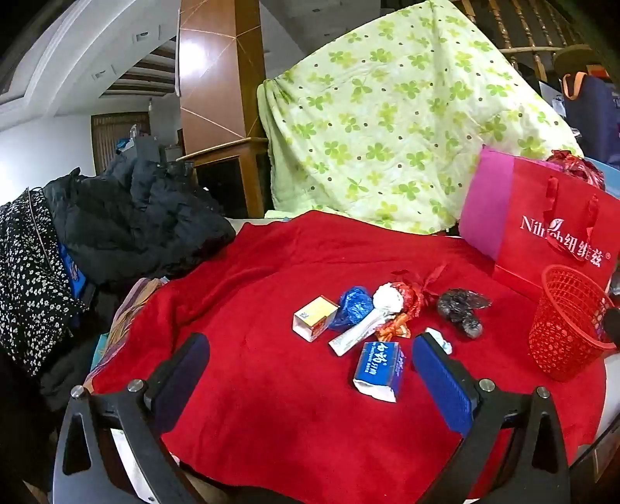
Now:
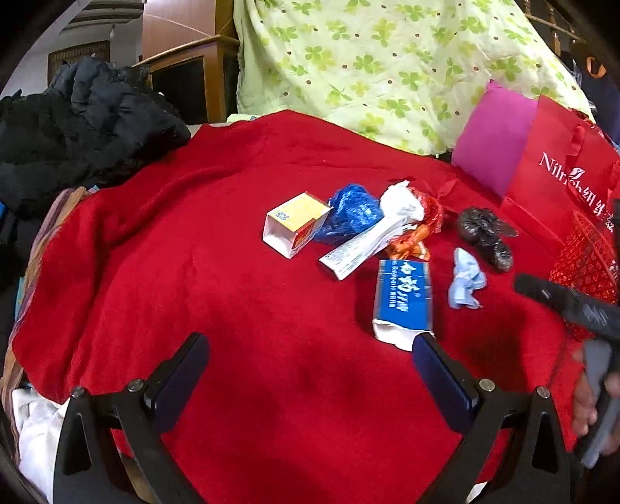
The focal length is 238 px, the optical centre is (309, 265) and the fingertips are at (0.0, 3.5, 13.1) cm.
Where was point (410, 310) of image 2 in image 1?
[377, 374]
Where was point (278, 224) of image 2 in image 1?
[301, 320]
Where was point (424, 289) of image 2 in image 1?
[390, 360]
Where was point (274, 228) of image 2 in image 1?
[300, 322]
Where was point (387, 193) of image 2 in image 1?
[378, 292]
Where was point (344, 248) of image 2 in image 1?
[343, 336]
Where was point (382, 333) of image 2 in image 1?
[362, 388]
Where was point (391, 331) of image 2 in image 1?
[366, 387]
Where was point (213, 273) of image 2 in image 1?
[260, 350]
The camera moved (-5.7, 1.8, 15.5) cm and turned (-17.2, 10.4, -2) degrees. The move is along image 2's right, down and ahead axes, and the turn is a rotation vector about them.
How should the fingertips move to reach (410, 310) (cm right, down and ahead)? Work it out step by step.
Match in image 1: (377, 374)
Lens distortion: significant, but it mostly cancels in the depth
With the camera's turn undone = (377, 374) rotated by (17.2, -10.4, 2) degrees = (326, 295)
Parallax in x = 326 - 410 = -84 px
Pixels from centre = 326 - 309 = 17 px
Depth = (focal length * move right - pixels from centre * move ahead) / parallax = (238 * (-5.7) - 17 * 15.5) / (-84) = (-1356.6 - 263.5) / (-84) = -1620.1 / (-84) = 19.3 cm
Right of the camera: about 8.8 cm
Down from the camera: about 3.9 cm
Offset = (right, down, depth) - fingertips = (8.8, 3.9, 19.3) - (0.0, 3.5, 13.1) = (8.8, 0.4, 6.2) cm
Would closing now pinch that exact spot? no
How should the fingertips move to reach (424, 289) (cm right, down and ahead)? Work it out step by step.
Match in image 1: (390, 360)
Lens distortion: significant, but it mostly cancels in the depth
With the camera's turn undone = (390, 360) rotated by (17.2, -10.4, 2) degrees = (338, 283)
Parallax in x = 338 - 424 = -86 px
Pixels from centre = 338 - 309 = 29 px
Depth = (focal length * move right - pixels from centre * move ahead) / parallax = (238 * (-5.7) - 29 * 15.5) / (-86) = (-1356.6 - 449.5) / (-86) = -1806.1 / (-86) = 21.0 cm
Right of the camera: about 11.1 cm
Down from the camera: about 2.3 cm
Offset = (right, down, depth) - fingertips = (11.1, 2.3, 21.0) - (0.0, 3.5, 13.1) = (11.1, -1.2, 7.9) cm
Would closing now pinch that exact spot? no
